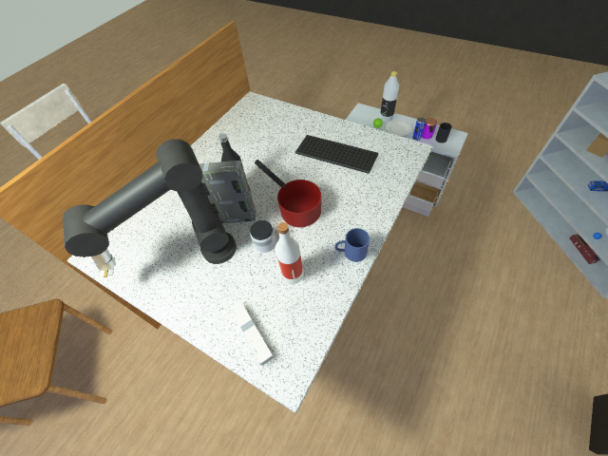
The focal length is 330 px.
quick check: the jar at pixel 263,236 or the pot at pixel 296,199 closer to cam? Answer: jar
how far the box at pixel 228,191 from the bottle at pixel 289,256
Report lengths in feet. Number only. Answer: 1.2
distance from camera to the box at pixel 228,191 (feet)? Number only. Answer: 3.8
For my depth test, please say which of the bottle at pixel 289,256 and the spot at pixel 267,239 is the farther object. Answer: spot at pixel 267,239
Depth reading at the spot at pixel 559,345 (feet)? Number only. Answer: 5.7
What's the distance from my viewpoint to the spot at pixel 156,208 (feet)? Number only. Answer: 4.5
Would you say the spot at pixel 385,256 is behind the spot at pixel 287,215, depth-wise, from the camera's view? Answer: yes
